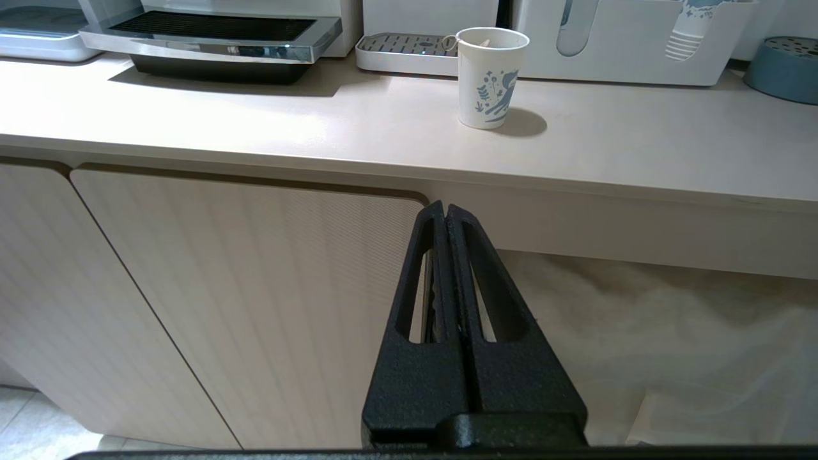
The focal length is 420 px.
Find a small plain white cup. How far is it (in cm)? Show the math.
Pixel: (489, 62)
Endpoints: (492, 27), (492, 128)
Apparent size = 128 - 27 = 101 px
Physical size ~ 10.4 cm
Depth = focal length * physical size / apparent size = 420 * 10.4 / 101 = 43.2 cm
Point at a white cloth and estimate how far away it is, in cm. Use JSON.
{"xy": [682, 342], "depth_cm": 66.5}
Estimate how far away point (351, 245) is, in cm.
47.2
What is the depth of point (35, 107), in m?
0.481
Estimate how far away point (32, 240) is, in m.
0.544
